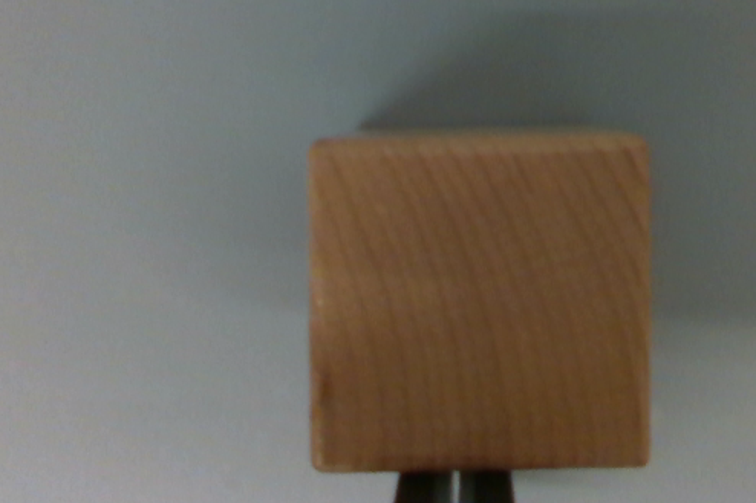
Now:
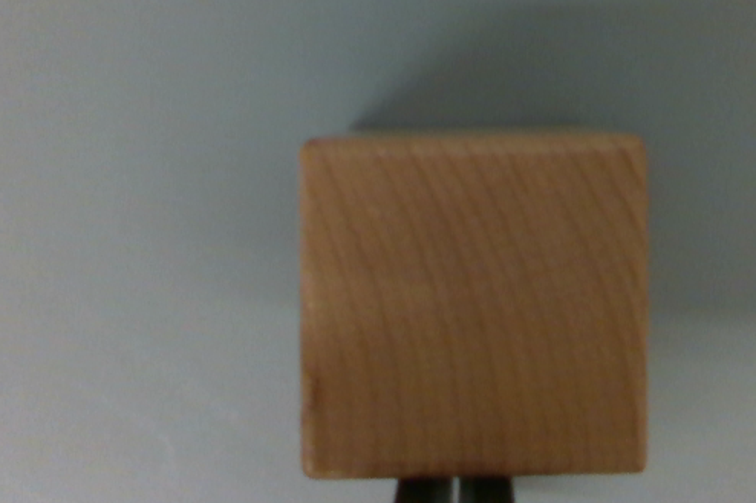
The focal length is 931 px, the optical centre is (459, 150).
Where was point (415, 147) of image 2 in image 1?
moved
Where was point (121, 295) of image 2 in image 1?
[134, 11]
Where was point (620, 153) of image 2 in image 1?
moved
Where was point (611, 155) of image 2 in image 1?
moved
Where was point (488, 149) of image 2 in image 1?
moved
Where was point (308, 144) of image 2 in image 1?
moved
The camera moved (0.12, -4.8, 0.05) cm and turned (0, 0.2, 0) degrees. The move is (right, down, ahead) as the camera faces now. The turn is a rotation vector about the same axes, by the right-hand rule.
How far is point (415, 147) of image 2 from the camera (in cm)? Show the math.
Match in image 1: it moved, so can't triangulate
Depth by eye ≈ 11.5 cm
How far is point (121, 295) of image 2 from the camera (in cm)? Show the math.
Match in image 1: (134, 11)
Lens distortion: small
Without the rotation = (134, 11) rotated by (0, -0.2, 0) degrees = (130, 11)
Parallax in y = 11 − 295 = -284 px
Pixels from centre = 11 − 150 = -139 px
Depth = (focal length × move down − pixels from centre × move ahead) / parallax = (931 × (-4.8) − (-139) × 0.05) / (-284) = (-4468.8 − (-6.95)) / (-284) = -4461.85 / (-284) = 15.7 cm
